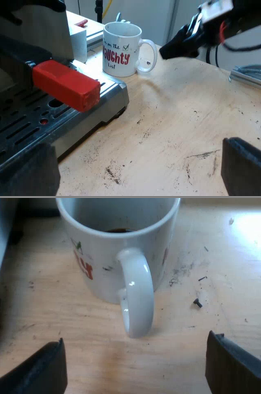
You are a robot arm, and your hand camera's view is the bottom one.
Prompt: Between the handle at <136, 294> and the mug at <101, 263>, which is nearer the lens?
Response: Closer: the handle

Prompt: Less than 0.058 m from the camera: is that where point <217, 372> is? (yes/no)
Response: no

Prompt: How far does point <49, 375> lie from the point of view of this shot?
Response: About 8.8 cm.

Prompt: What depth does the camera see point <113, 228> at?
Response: Around 24.4 cm.

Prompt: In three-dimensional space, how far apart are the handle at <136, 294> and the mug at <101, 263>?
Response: They're about 4.0 cm apart.

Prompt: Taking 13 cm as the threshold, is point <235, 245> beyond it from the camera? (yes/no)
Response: yes

